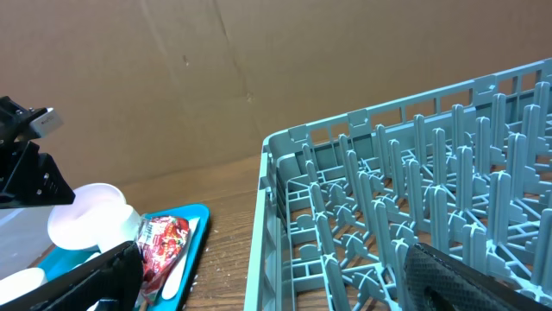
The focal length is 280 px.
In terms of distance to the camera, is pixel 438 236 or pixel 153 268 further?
pixel 153 268

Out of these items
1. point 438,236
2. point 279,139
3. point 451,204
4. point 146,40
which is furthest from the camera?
point 146,40

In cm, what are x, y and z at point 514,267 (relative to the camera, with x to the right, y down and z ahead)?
(21.5, 10.1, 24.8)

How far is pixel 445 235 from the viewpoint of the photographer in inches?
10.11

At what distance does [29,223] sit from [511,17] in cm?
93.5

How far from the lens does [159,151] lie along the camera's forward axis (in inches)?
26.85

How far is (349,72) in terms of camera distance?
0.551m

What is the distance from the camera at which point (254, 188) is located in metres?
0.518

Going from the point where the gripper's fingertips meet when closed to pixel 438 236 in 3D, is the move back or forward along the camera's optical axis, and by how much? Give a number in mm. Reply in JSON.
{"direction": "forward", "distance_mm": 163}

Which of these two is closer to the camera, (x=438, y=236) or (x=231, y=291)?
(x=438, y=236)

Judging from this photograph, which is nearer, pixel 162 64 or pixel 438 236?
pixel 438 236

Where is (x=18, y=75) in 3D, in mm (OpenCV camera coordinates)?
(-586, -181, 638)

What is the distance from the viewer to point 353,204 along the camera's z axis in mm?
389

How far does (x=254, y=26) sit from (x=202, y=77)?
0.151 meters

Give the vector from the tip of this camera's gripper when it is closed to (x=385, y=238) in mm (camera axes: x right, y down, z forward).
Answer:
(104, 43, 164)

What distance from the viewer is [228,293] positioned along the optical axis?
32.3cm

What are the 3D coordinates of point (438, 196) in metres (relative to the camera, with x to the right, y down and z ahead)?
(0.144, 0.037, 0.243)

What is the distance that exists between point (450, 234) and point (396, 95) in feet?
1.144

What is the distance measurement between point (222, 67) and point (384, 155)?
361 mm

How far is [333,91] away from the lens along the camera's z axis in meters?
0.571

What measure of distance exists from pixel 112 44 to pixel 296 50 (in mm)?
381

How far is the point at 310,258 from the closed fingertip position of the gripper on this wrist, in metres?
0.246

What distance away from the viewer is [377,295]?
0.821ft

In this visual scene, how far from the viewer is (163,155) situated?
68.6 centimetres

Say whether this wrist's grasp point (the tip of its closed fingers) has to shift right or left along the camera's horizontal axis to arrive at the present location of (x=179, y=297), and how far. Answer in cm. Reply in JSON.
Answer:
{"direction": "left", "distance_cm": 10.8}

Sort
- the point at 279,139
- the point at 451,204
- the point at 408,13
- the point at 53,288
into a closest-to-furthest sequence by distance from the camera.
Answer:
the point at 53,288 < the point at 451,204 < the point at 279,139 < the point at 408,13

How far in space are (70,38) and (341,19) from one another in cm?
55.7
